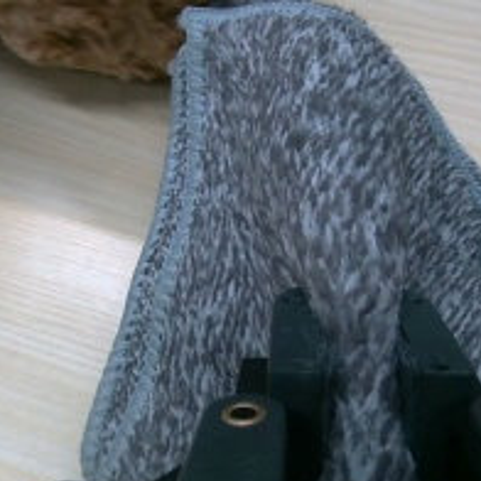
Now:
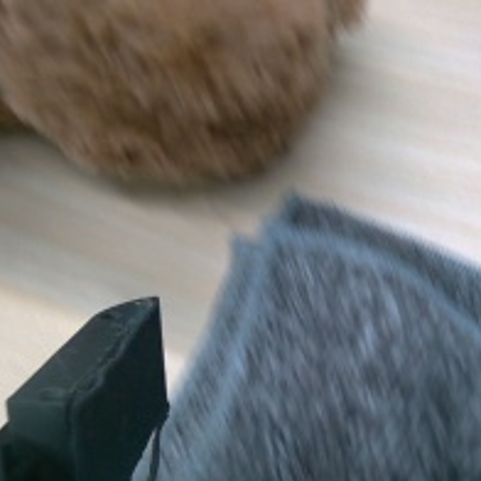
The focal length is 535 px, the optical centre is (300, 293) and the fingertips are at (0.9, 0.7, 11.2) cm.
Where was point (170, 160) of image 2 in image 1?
[112, 43]
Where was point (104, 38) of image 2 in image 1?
out of view
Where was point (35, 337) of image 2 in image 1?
out of view
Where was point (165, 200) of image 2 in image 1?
[110, 106]
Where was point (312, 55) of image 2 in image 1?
out of view
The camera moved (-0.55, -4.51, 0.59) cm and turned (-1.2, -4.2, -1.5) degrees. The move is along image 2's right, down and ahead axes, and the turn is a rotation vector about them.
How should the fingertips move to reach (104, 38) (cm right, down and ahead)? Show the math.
Match in image 1: out of view, so can't triangulate
Estimated depth ≈ 15.8 cm
Right of the camera = (x - centre x) × depth / focal length = (104 - 300) × 15.8 / 535 = -5.8 cm
Down from the camera = (y - centre y) × depth / focal length = (38 - 293) × 15.8 / 535 = -7.5 cm
Offset = (right, down, depth) - fingertips = (-5.8, -7.5, 15.8) - (0.9, 0.7, 11.2) = (-6.7, -8.2, 4.6) cm
Between the fingers? no
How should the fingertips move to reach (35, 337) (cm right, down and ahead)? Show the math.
Match in image 1: out of view, so can't triangulate
Estimated depth ≈ 18.2 cm
Right of the camera = (x - centre x) × depth / focal length = (35 - 300) × 18.2 / 535 = -9.0 cm
Down from the camera = (y - centre y) × depth / focal length = (337 - 293) × 18.2 / 535 = 1.5 cm
Offset = (right, down, depth) - fingertips = (-9.0, 1.5, 18.2) - (0.9, 0.7, 11.2) = (-9.9, 0.8, 7.0) cm
Between the fingers? no
